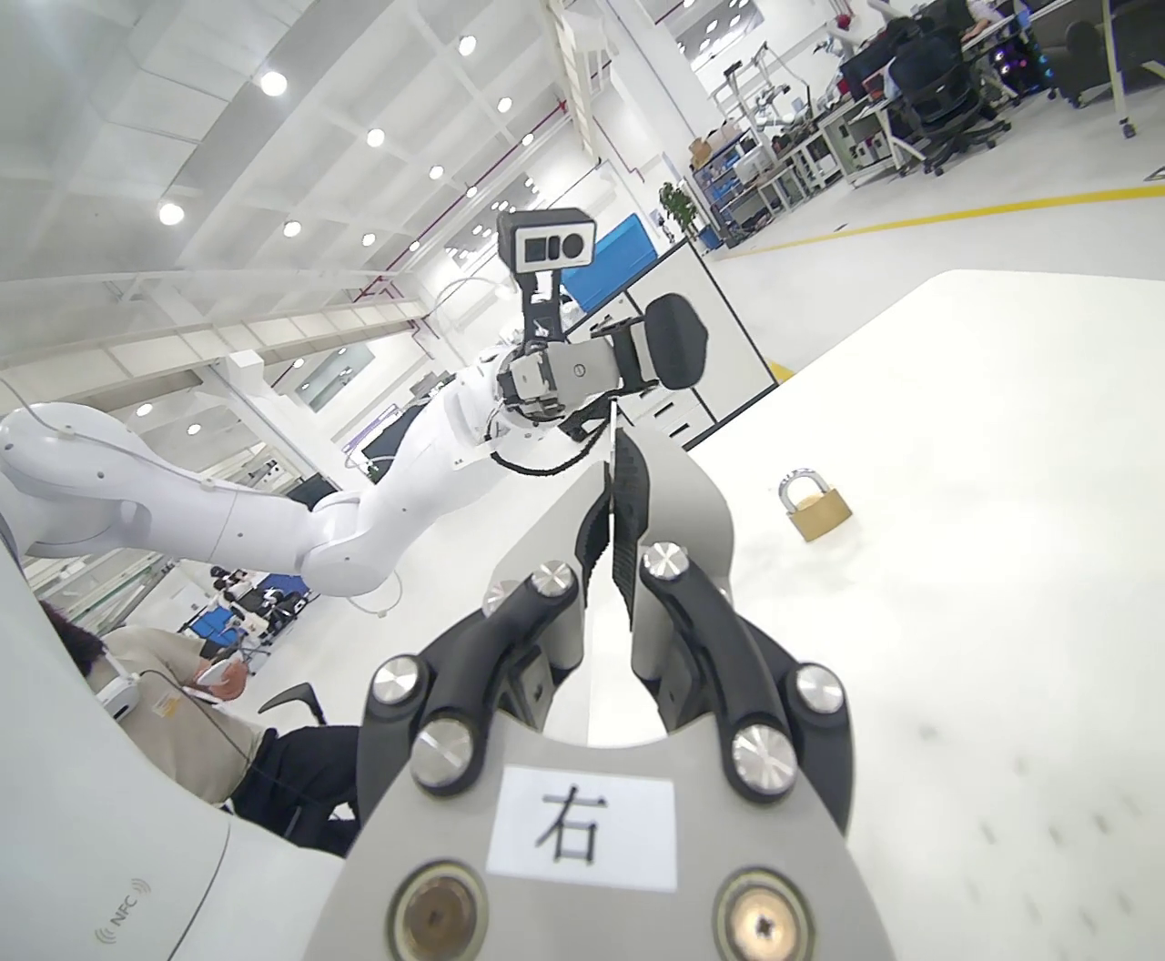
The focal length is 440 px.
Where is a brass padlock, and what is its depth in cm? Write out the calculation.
Position in the image: (815, 515)
Endpoints: (789, 516), (831, 487)
Span in pixels = √((831 - 789)² + (516 - 487)²) = 51 px
Actual span ≈ 4.1 cm
Depth = focal length × actual span / span in pixels = 440 × 4.1 / 51 = 35.4 cm
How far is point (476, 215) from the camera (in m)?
5.81
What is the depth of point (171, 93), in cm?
239.9
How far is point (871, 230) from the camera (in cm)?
302.6
